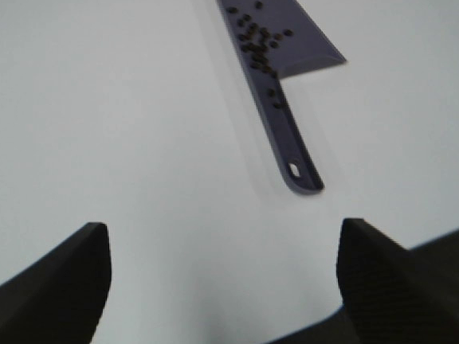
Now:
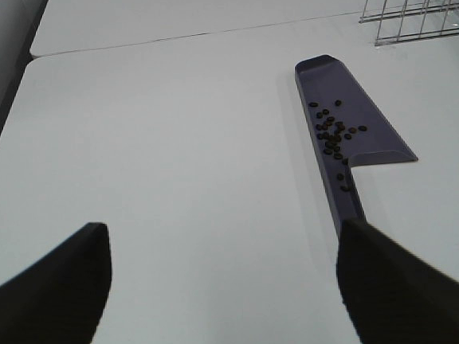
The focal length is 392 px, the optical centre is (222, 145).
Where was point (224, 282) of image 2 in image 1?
[163, 228]
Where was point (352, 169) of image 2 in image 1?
[282, 82]
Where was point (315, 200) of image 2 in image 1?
[247, 122]
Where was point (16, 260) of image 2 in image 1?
out of view
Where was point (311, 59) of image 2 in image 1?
out of view
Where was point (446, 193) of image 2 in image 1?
[376, 93]
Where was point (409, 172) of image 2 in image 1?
[339, 76]
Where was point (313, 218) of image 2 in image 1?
[247, 143]
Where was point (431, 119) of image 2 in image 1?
[356, 12]
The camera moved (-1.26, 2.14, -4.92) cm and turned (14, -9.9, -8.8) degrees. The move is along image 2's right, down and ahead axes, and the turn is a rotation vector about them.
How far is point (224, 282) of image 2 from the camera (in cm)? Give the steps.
Same point in image 1: (163, 228)
Lens distortion: small
Corrected for the turn = (163, 228) rotated by (-14, 9.9, 8.8) degrees = (209, 328)
Disparity in y = 328 − 282 = 46 px
Pixels from centre = 328 − 145 = 183 px
Depth = (focal length × move down − pixels from centre × move ahead) / disparity = (392 × 2.14 − 183 × (-4.92)) / 46 = (838.88 − (-900.36)) / 46 = 1739.24 / 46 = 37.8 cm
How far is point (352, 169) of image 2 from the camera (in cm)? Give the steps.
Same point in image 1: (282, 82)
Lens distortion: small
Corrected for the turn = (282, 82) rotated by (-14, 9.9, 8.8) degrees = (355, 193)
Disparity in y = 193 − 169 = 24 px
Pixels from centre = 193 − 145 = 48 px
Depth = (focal length × move down − pixels from centre × move ahead) / disparity = (392 × 2.14 − 48 × (-4.92)) / 24 = (838.88 − (-236.16)) / 24 = 1075.04 / 24 = 44.8 cm
